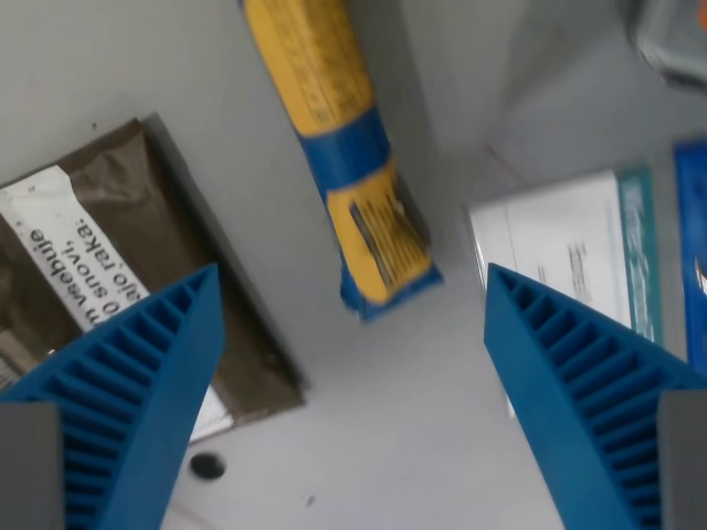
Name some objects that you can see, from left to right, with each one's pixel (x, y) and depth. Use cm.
1. yellow and blue packet: [309, 49]; 21.9 cm
2. clear plastic container: [671, 35]; 23.6 cm

